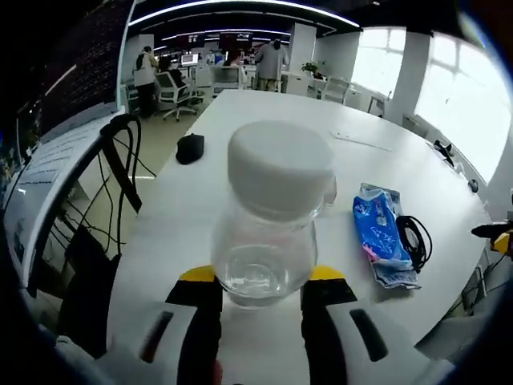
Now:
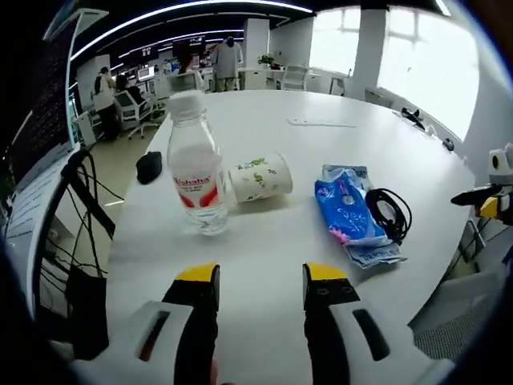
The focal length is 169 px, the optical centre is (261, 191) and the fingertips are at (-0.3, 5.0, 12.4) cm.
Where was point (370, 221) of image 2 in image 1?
[398, 245]
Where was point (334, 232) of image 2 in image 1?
[366, 249]
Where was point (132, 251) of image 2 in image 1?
[155, 227]
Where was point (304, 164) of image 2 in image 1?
[343, 178]
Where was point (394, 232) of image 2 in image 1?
[415, 260]
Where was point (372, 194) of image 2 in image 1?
[402, 220]
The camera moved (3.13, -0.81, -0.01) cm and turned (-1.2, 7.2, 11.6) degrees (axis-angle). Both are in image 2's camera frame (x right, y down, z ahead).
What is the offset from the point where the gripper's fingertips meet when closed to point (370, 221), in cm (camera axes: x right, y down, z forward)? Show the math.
Same point in image 1: (398, 245)
Lens distortion: too large to triangulate
Depth ~ 19.9 cm
Right of the camera ~ 15.3 cm
Down from the camera ~ 4.3 cm
From the fingertips = (right, down, depth) - fingertips = (15.3, 4.3, 19.9) - (-0.3, 5.0, 12.4) = (15.6, -0.7, 7.5) cm
Would closing now pinch that exact spot? no
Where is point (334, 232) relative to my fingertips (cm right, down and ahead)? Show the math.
Same point in image 1: (366, 249)
Lens distortion: too large to triangulate
Depth ~ 20.2 cm
Right of the camera ~ 9.5 cm
Down from the camera ~ 5.4 cm
From the fingertips = (right, down, depth) - fingertips = (9.5, 5.4, 20.2) - (-0.3, 5.0, 12.4) = (9.8, 0.4, 7.8) cm
Would closing now pinch that exact spot? no
